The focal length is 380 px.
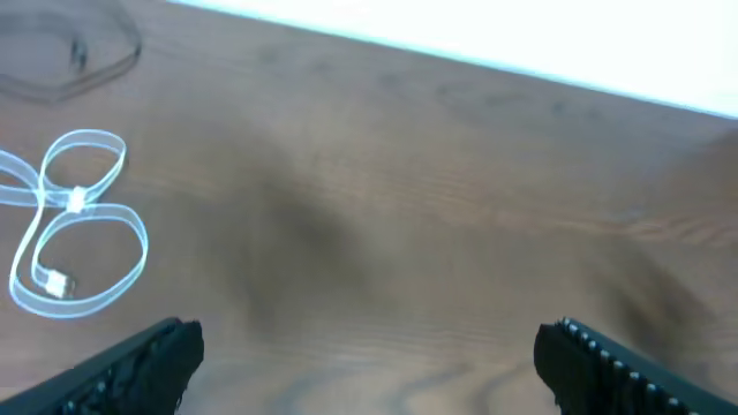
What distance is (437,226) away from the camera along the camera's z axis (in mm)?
490

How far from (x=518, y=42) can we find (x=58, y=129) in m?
0.695

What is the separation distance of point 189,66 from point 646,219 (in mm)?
734

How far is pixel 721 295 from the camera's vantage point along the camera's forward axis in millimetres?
564

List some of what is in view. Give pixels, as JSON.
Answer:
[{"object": "white cable", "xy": [72, 226]}, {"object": "blurred black cable", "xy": [113, 70]}]

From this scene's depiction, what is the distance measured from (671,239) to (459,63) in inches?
17.92

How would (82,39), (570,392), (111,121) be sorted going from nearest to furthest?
(570,392) → (111,121) → (82,39)

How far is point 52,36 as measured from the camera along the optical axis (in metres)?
0.475

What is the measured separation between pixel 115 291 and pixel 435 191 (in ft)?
1.257

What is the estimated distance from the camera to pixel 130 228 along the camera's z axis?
38.6cm

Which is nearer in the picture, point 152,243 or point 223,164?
point 152,243

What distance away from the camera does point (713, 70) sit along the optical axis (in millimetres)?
739

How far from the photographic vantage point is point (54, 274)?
0.347m

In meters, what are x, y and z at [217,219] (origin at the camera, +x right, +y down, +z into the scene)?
(-0.171, 0.013, 0.416)

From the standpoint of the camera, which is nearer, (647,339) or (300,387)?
(300,387)

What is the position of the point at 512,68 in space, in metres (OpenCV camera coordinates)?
(0.268, -0.265, 0.708)

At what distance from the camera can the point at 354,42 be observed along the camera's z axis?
62.5 cm

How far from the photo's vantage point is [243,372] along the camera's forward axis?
351 millimetres
